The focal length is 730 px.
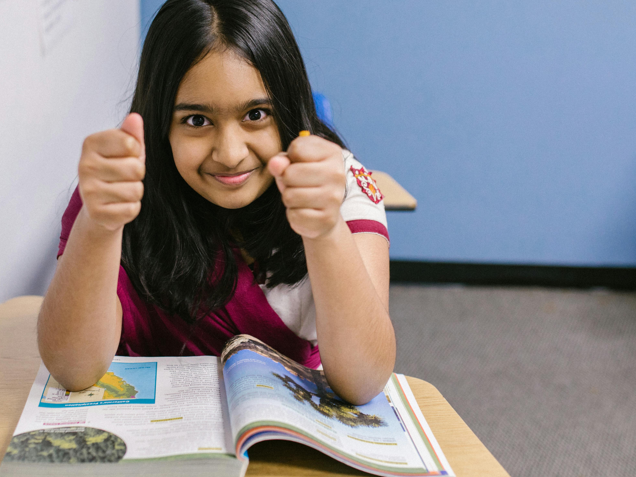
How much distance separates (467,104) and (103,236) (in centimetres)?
220

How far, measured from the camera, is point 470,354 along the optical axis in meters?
2.42

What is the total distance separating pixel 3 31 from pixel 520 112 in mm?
1980

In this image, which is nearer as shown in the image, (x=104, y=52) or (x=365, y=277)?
(x=365, y=277)

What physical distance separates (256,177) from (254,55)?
15 centimetres

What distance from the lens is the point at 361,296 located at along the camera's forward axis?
81 cm

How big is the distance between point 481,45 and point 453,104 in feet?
0.77

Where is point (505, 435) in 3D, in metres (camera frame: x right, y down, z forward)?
(0.49, 0.52, 1.99)

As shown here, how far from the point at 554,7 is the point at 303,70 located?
6.51 ft

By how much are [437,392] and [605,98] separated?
220 cm

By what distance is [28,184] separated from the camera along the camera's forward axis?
1472 millimetres

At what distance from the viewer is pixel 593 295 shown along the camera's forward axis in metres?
2.90

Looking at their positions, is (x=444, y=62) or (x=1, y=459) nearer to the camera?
(x=1, y=459)

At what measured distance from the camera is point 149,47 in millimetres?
920

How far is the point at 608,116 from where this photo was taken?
108 inches

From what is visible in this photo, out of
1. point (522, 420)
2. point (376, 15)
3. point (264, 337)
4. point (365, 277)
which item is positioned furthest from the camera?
point (376, 15)

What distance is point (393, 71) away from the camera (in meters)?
2.70

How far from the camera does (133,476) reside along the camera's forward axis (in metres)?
0.63

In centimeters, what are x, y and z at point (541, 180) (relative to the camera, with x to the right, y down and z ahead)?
(85, -22, 282)

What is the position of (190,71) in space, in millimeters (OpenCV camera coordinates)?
(-153, -200, 855)

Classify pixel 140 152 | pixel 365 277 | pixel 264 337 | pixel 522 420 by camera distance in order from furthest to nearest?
pixel 522 420
pixel 264 337
pixel 365 277
pixel 140 152

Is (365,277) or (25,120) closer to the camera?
(365,277)

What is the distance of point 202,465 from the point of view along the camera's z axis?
65cm
